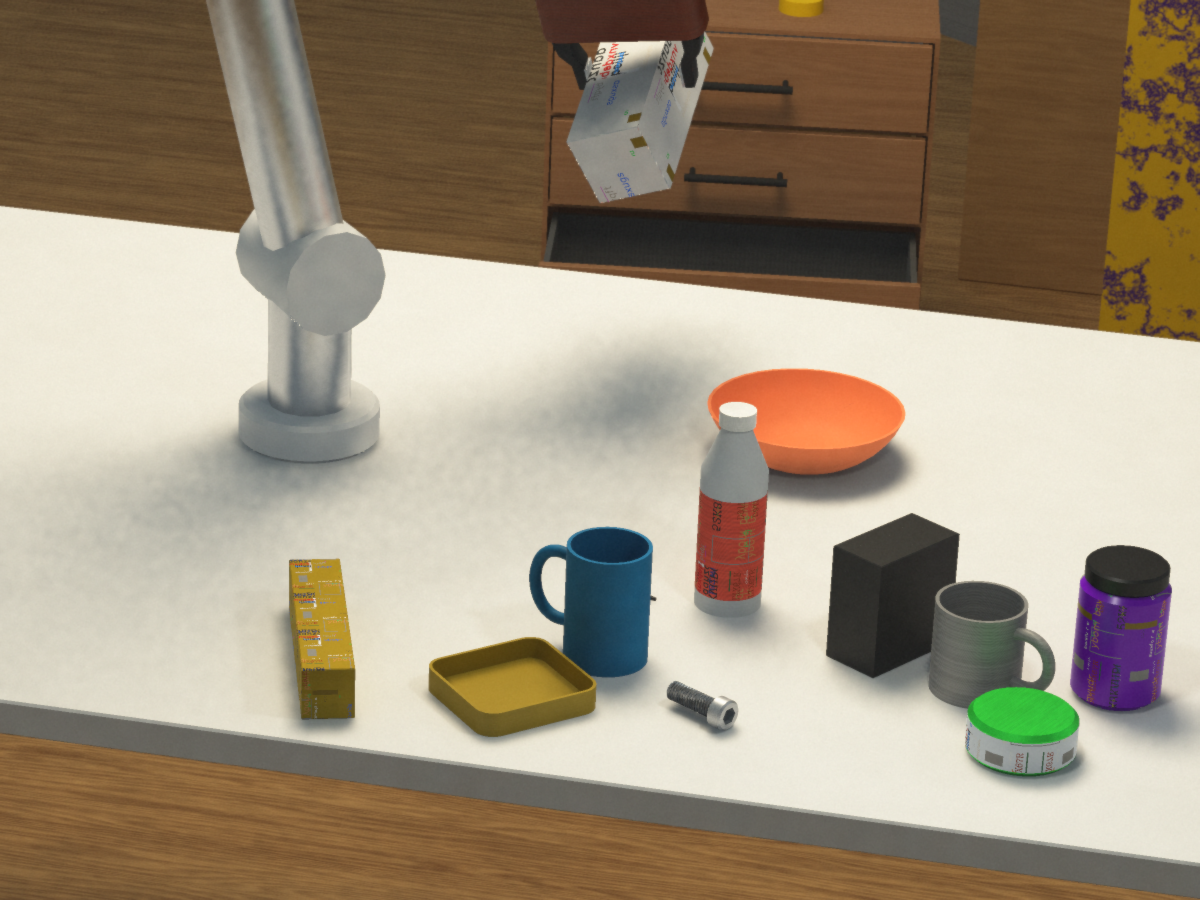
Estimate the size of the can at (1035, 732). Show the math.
Actual size ≈ 8.4 cm
Edges: (966, 726), (1077, 737)
Apparent size = √((1077 − 966)² + (737 − 726)²) = 112 px
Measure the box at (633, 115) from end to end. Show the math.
Actual size ≈ 15.1 cm
Edges: (607, 201), (656, 41)
Apparent size = √((656 − 607)² + (201 − 41)²) = 167 px
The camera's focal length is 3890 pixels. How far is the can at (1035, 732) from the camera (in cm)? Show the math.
Distance = focal length × actual size ÷ apparent size = 3890 × 8.4 ÷ 112 = 291.8 cm
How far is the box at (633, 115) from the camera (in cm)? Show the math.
Distance = focal length × actual size ÷ apparent size = 3890 × 15.1 ÷ 167 = 351.7 cm
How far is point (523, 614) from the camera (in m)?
3.143
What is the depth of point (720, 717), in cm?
296.5
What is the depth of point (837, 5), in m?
5.166
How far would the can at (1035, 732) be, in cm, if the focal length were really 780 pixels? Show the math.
Distance = focal length × actual size ÷ apparent size = 780 × 8.4 ÷ 112 = 58.5 cm
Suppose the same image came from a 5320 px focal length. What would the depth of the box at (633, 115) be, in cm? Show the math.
Distance = focal length × actual size ÷ apparent size = 5320 × 15.1 ÷ 167 = 481.0 cm
